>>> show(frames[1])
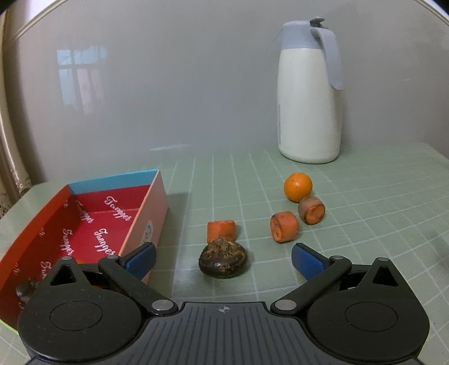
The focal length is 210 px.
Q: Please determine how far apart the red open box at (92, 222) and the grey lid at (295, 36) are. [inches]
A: about 17.2 in
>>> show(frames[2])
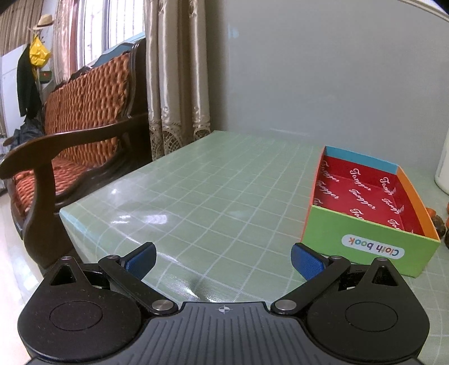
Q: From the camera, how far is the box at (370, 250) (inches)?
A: about 6.8 in
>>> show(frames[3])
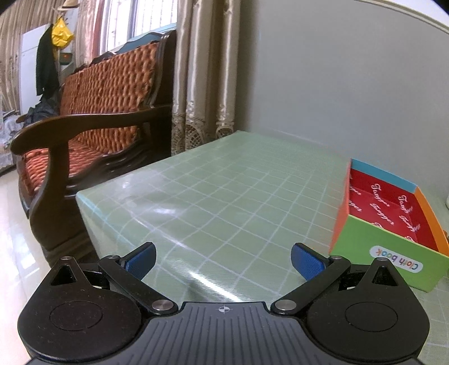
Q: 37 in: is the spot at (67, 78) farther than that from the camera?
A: yes
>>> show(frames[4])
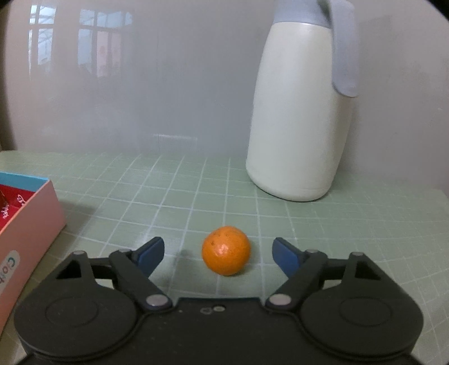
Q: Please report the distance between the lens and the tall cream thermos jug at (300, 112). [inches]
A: about 7.5 in
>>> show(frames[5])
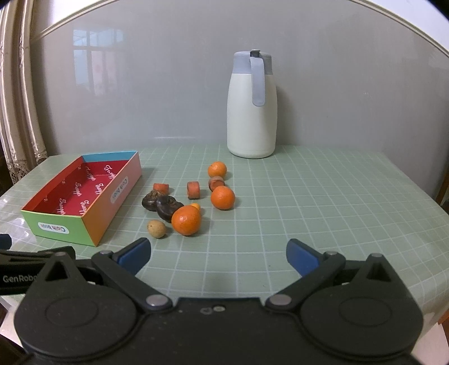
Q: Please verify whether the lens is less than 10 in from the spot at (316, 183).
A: no
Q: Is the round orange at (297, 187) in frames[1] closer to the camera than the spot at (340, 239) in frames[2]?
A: no
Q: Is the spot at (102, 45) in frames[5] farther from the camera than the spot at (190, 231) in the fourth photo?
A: yes
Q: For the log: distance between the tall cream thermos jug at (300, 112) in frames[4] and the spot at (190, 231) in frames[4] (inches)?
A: about 6.5 in
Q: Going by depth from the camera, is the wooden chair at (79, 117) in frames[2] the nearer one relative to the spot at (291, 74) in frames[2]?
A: no
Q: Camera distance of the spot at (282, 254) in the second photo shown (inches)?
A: about 8.3 in
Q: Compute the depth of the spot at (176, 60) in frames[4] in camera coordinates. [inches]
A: about 11.1 in
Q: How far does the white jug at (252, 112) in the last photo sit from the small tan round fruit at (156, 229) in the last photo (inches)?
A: about 13.2 in
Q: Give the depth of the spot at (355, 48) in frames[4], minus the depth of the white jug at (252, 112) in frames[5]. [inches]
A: -13.4 in
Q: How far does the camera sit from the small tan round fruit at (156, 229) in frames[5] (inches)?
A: about 10.9 in
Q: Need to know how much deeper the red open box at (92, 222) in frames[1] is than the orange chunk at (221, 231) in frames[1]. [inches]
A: about 2.2 in
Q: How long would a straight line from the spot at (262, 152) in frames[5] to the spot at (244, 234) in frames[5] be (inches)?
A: about 10.9 in
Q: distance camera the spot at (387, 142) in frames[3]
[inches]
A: about 17.8 in
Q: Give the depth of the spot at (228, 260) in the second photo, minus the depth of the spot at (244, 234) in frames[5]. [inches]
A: -3.4 in
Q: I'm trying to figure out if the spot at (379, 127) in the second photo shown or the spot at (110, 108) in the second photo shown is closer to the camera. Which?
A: the spot at (379, 127) in the second photo shown
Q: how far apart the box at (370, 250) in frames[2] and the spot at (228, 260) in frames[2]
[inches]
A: about 6.0 in
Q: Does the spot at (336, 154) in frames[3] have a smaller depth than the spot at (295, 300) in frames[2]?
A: no
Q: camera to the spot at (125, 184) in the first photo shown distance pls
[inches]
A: about 10.5 in
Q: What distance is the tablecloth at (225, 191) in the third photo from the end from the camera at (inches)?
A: about 12.5 in
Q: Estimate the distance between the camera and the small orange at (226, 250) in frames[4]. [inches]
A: about 5.7 in
